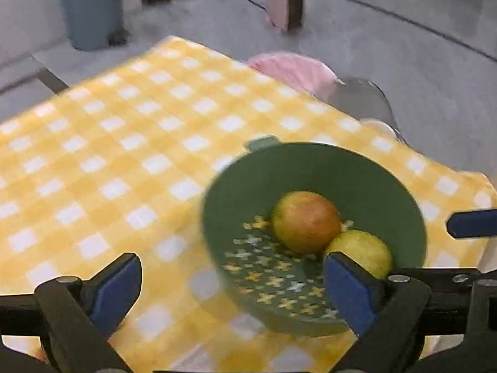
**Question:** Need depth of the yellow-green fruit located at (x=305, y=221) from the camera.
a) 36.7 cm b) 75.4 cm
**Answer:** a

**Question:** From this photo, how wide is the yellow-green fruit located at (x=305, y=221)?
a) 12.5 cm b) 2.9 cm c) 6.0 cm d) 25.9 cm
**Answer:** c

